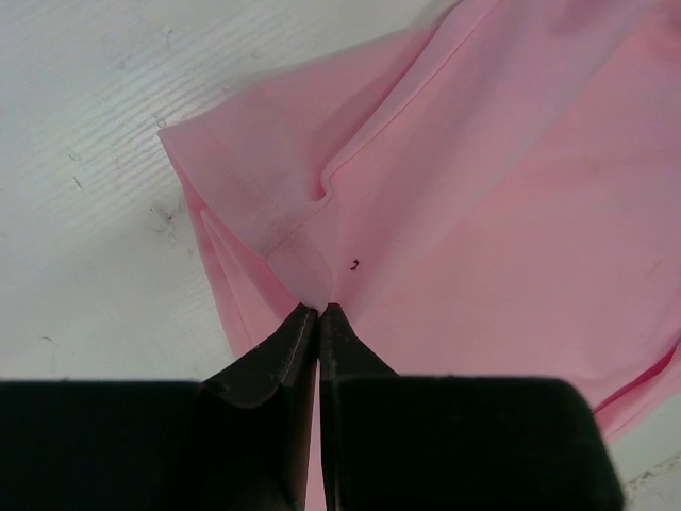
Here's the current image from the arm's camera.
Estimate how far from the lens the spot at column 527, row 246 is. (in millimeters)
That's 268 millimeters.
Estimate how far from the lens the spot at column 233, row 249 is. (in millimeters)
That's 227 millimeters.
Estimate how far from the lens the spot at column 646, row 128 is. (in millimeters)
That's 256 millimeters.
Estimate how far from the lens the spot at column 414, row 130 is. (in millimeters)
That's 229 millimeters.
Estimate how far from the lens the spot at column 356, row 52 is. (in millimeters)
That's 203 millimeters.
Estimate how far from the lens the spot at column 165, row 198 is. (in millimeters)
That's 209 millimeters.
